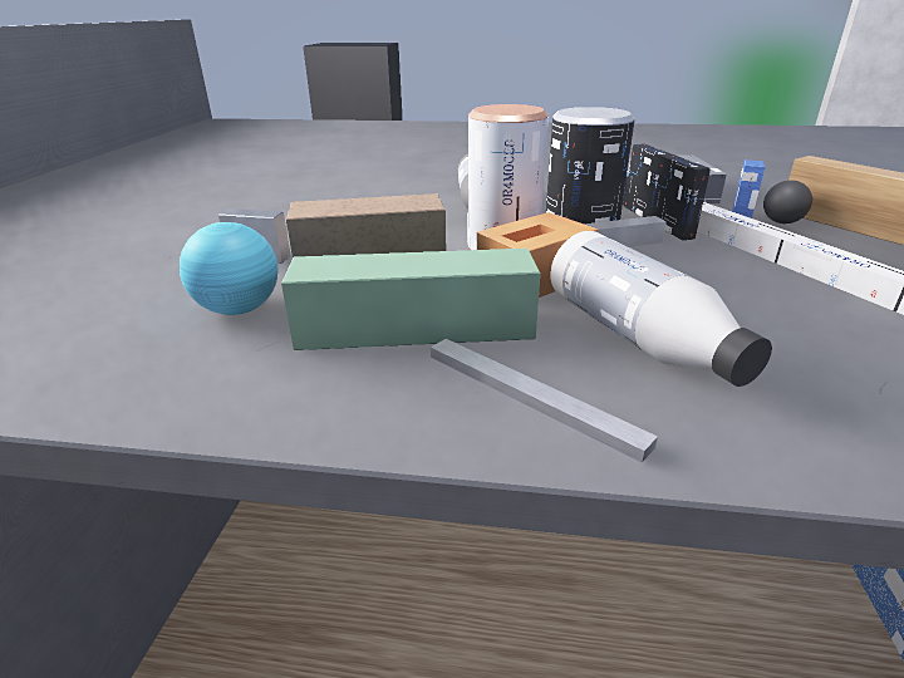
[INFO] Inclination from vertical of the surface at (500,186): 0°
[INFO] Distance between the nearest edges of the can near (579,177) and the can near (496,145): 1.2 in
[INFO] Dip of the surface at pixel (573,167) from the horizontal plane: 90°
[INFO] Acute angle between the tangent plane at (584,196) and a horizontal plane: 90°
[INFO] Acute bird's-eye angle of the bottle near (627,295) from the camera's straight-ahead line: 26°
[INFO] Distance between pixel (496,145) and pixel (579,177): 4.1 in
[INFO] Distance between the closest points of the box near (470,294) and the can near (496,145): 3.6 in
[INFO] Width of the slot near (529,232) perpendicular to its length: 0.7 in
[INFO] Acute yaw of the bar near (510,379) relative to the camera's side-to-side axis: 43°
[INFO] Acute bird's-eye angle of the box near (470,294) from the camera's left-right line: 4°
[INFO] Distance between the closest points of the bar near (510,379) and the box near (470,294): 0.2 in
